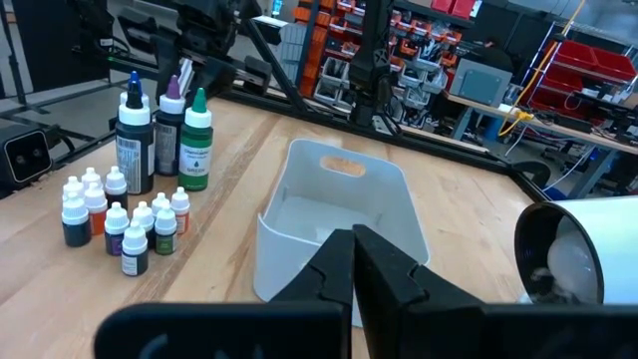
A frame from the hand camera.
The true length of the green-tipped bottle seen at (195, 139), not its pixel size, is 11.9 centimeters.
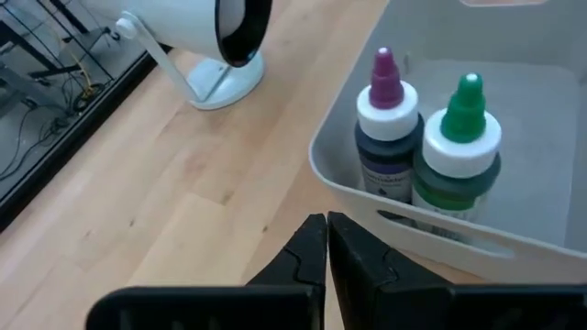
The true length of the green cap, not its pixel size, is 2.4 centimeters.
